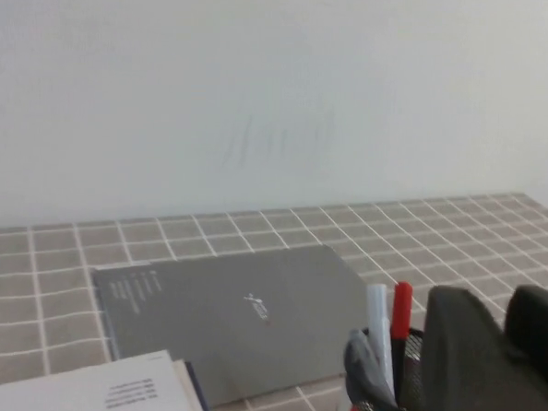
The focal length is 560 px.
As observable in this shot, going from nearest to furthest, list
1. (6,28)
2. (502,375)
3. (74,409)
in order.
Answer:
(502,375) < (74,409) < (6,28)

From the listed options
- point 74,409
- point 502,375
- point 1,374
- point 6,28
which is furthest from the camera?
point 6,28

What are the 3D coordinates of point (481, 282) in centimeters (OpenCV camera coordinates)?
(24.9, 9.3, 67.5)

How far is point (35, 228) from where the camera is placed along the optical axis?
639 mm

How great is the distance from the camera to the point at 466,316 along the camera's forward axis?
0.312 ft

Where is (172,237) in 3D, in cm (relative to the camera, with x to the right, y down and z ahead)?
(-12.0, 3.8, 66.5)

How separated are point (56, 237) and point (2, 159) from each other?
10.1 centimetres

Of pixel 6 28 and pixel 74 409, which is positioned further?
pixel 6 28

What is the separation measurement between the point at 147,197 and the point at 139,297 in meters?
0.171

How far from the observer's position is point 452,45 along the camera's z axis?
2.510 feet

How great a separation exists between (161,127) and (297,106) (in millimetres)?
175

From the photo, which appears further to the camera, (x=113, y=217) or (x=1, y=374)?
(x=113, y=217)

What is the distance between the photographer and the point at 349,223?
2.502ft

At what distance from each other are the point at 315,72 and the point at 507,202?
41.7cm

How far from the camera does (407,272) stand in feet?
2.207

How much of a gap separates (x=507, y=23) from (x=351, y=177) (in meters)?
0.300

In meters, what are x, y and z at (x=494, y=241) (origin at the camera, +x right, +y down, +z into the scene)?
(0.303, 0.050, 0.775)

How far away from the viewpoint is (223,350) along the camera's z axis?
504mm

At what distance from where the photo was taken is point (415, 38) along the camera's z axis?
2.415 ft

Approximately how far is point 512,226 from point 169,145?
1.684 feet

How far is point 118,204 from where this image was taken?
679 millimetres

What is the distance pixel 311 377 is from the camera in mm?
490

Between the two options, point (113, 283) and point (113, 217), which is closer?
point (113, 283)
